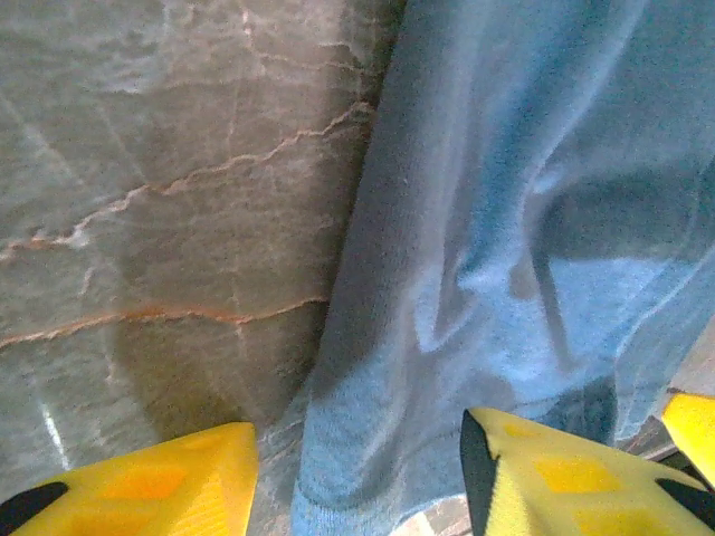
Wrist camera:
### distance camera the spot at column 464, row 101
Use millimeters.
About 74 millimeters.

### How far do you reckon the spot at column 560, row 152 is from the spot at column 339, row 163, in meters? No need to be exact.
Best guess: 0.05 meters.

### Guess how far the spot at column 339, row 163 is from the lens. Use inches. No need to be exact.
Looks like 3 inches.

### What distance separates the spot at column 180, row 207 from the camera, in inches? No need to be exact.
I'd say 3 inches.

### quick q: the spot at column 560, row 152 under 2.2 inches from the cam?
no

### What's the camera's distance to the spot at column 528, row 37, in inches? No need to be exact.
About 3 inches.

